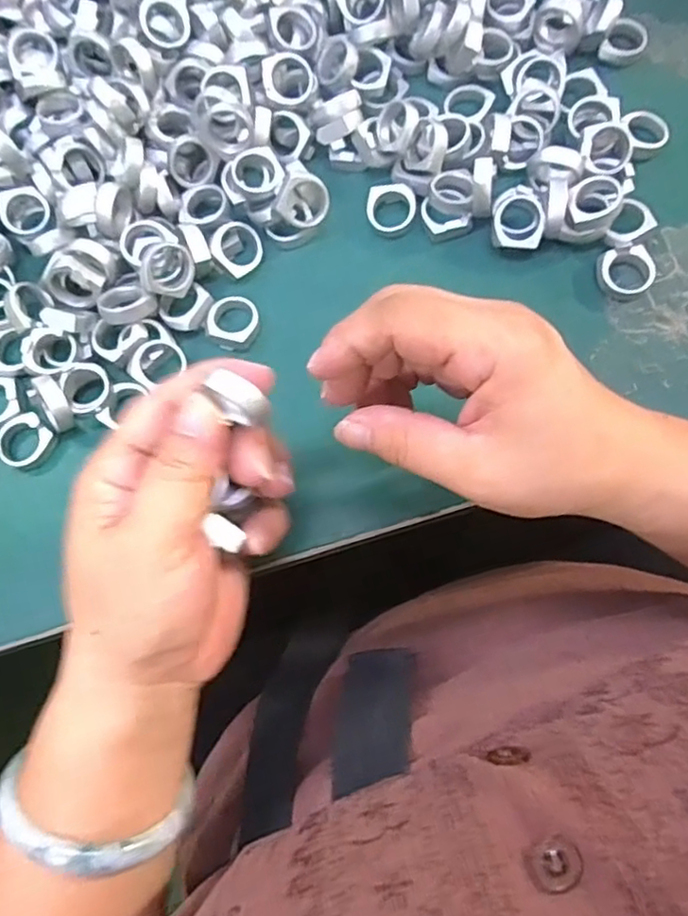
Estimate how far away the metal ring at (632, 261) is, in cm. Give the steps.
Edges: (596, 271), (656, 271)
True size: about 3.0 cm
Size in pixels = 656 - 596 = 60 px
Focal length: about 630 px
Distance = focal length * true size / size in pixels = 630 * 3.0 / 60 = 31.5 cm
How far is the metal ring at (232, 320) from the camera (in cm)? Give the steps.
Edges: (204, 323), (259, 323)
True size: about 2.8 cm
Size in pixels = 259 - 204 = 55 px
Distance = focal length * true size / size in pixels = 630 * 2.8 / 55 = 32.1 cm
